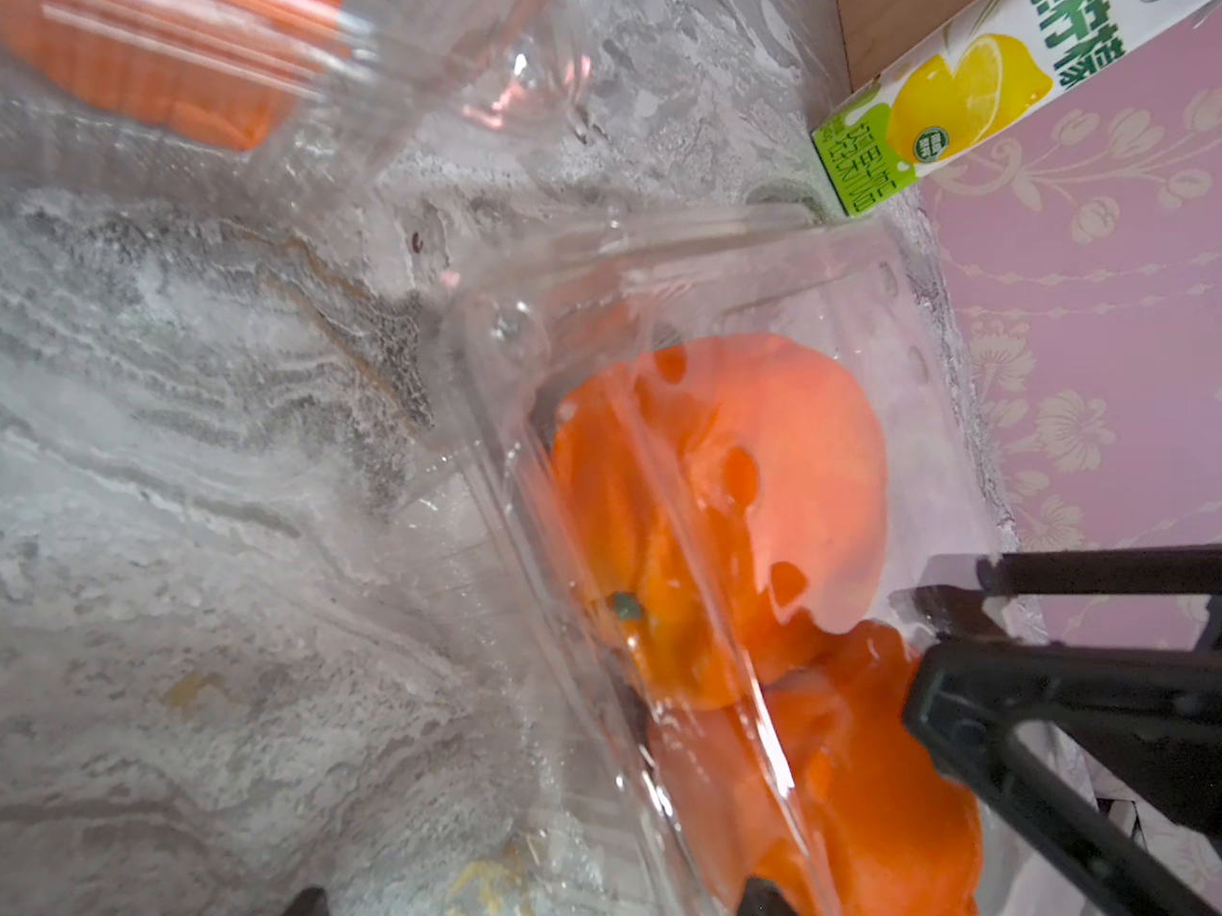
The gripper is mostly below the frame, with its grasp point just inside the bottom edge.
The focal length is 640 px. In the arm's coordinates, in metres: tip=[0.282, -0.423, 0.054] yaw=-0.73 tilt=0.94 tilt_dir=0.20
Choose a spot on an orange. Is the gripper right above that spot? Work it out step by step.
Orange: pixel (847, 810)
Going straight down, the gripper lands at: (405, 863)
Offset right in the image ≈ 0.061 m
Offset up in the image ≈ 0.009 m
Image right, in the arm's axes = (cos(yaw), sin(yaw)) = (cos(-0.73), sin(-0.73)) = (0.745, -0.667)
Image up, in the arm's axes = (-sin(yaw), cos(yaw)) = (0.667, 0.745)
Move = offset right × image right + offset up × image up = 0.061 × (0.745, -0.667) + 0.009 × (0.667, 0.745) = (0.051, -0.034) m
New position = tip + move = (0.282, -0.423) + (0.051, -0.034) = (0.333, -0.457) m
Distance to move = √(0.051² + (-0.034)²) = 0.061 m
Lined up (within 0.02 m)? 0.061 ≥ 0.02, so no
